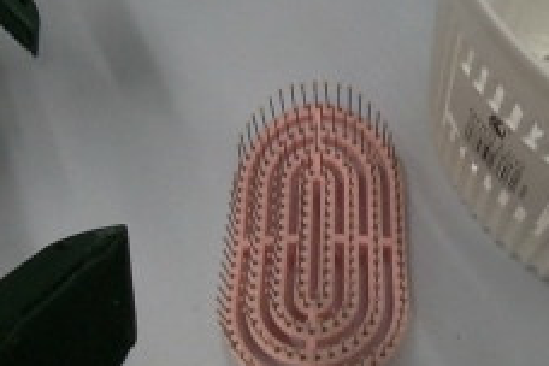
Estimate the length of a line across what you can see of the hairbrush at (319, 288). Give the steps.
Real span ≈ 7.2 cm
Opposite edges: (222, 288), (405, 288)
Span in pixels = 405 - 222 = 183 px
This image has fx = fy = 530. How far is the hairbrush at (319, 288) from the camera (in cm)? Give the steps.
Distance from the camera = focal length · real span / span in pixels = 530 · 7.2 / 183 = 20.9 cm
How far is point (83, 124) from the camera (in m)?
0.25
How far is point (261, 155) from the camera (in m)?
0.23
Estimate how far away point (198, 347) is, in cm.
20.4
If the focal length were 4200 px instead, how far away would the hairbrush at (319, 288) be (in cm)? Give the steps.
Distance from the camera = focal length · real span / span in pixels = 4200 · 7.2 / 183 = 165.2 cm
